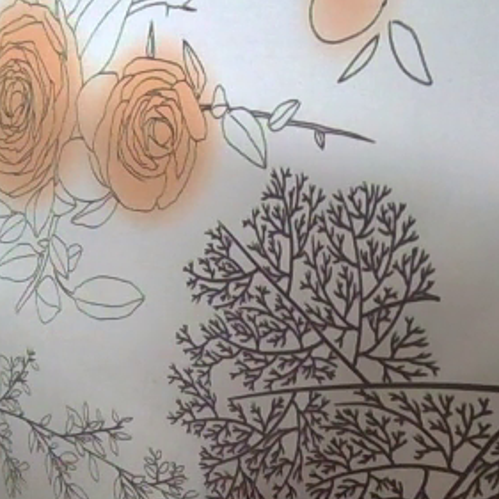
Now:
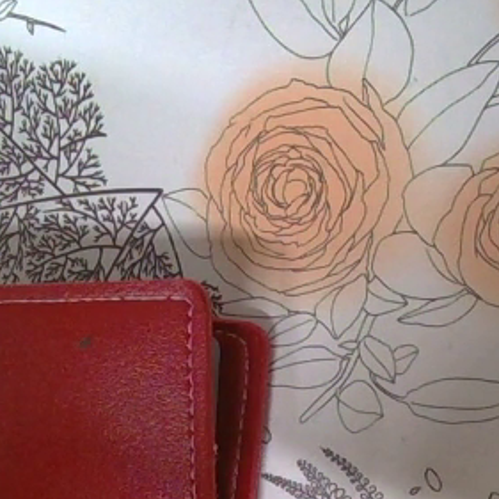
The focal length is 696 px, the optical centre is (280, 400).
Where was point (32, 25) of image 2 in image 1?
[323, 136]
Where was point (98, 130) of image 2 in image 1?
[425, 291]
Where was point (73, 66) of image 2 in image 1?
[386, 194]
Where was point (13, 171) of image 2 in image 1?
[290, 342]
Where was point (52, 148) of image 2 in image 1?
[350, 313]
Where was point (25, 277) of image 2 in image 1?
[306, 494]
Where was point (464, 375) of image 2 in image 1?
out of view
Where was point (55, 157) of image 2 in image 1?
[355, 327]
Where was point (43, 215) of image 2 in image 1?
[334, 409]
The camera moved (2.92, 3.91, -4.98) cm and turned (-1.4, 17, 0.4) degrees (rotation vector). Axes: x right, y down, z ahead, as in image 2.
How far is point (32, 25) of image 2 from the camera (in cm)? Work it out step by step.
In image 1: (323, 136)
Lens distortion: too large to triangulate
Depth ~ 14.6 cm
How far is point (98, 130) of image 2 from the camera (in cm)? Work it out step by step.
In image 1: (425, 291)
Lens distortion: small
Corrected for the turn = (425, 291) rotated by (1.4, -17, -0.4) degrees = (216, 275)
Parallax in y = 275 - 130 = 145 px
Pixels from centre = 275 - 400 = -125 px
Depth = (focal length * move down - pixels from centre * move ahead) / parallax = (696 * 3.91 - (-125) * (-4.98)) / 145 = (2721.36 - 622.5) / 145 = 2098.86 / 145 = 14.5 cm
